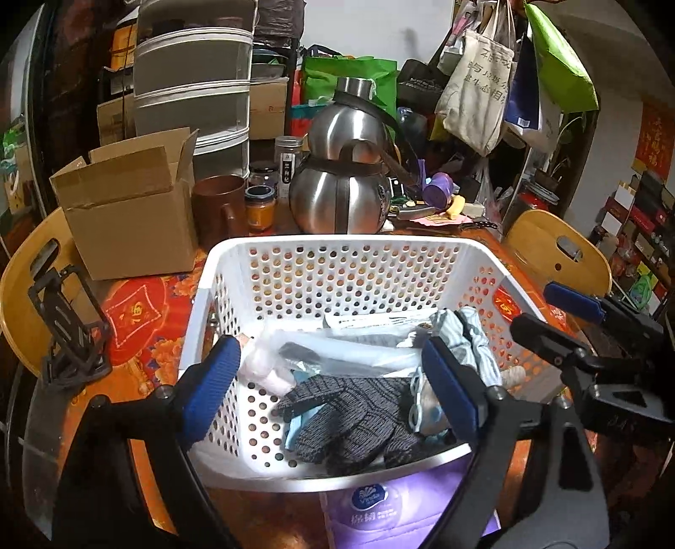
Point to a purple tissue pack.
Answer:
[375, 507]

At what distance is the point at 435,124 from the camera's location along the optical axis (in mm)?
959

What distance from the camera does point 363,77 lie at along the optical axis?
79.6 centimetres

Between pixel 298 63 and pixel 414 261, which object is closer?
pixel 414 261

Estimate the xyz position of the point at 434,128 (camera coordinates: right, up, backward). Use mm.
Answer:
(460, 615, -970)

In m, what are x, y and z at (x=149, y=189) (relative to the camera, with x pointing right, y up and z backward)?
(-0.231, 0.098, -0.262)

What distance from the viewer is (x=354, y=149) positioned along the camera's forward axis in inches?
13.00

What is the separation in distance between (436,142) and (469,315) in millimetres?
1047

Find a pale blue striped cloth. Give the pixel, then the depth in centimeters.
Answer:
(468,337), 20.7 centimeters

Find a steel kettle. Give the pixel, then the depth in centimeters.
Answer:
(341, 190), 36.1 centimeters

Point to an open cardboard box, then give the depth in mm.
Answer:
[127, 211], 266 mm

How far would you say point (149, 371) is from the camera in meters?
0.233

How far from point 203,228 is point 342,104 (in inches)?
11.33

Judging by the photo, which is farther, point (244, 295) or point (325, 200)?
point (325, 200)

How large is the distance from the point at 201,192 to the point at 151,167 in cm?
13.1

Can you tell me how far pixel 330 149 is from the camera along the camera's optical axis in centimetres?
34.0

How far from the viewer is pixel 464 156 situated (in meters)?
0.836

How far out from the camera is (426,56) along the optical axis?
100.9 centimetres

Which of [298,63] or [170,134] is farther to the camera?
[298,63]

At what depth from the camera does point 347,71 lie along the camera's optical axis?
31.09 inches

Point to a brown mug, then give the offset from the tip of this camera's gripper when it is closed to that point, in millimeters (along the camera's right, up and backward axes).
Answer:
[219,202], offset (-165, 129, -221)

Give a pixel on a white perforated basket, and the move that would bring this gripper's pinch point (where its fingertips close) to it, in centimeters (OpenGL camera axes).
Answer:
(337, 247), offset (0.7, 5.4, -13.4)

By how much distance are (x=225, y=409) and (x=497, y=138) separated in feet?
3.036
